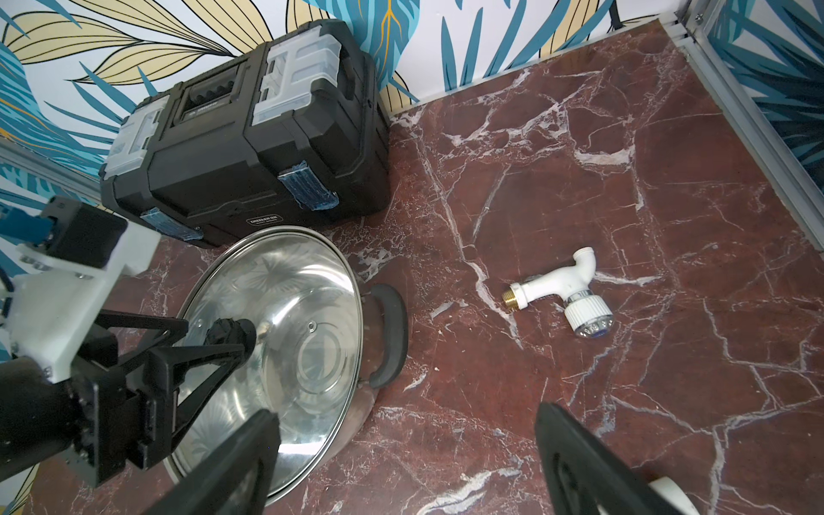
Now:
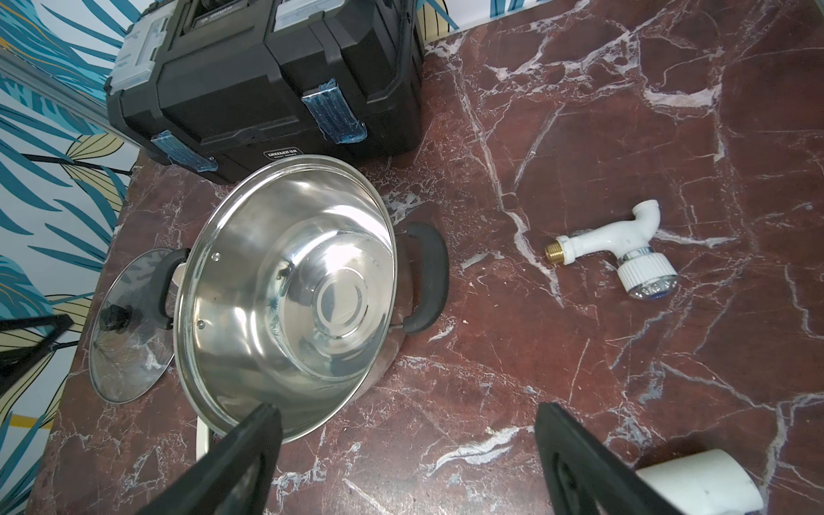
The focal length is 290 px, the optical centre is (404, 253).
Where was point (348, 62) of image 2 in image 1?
[316, 148]
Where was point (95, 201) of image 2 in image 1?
hidden
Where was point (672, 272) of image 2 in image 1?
[607, 312]
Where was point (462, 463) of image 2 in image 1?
[441, 513]
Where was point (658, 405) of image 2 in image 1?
[613, 437]
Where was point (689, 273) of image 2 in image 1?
[626, 310]
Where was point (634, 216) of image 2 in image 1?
[575, 262]
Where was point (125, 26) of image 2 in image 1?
[121, 115]
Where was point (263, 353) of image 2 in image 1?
[244, 415]
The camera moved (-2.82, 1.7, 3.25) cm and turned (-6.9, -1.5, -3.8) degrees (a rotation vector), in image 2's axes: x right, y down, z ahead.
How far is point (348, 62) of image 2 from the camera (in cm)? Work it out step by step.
Match in image 1: (316, 148)
Lens distortion: small, but non-square pixels can throw off triangulation
Depth ≈ 27.6 cm
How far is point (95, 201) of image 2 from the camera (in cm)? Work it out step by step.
Match in image 1: hidden, so can't triangulate
Depth ≈ 64.1 cm
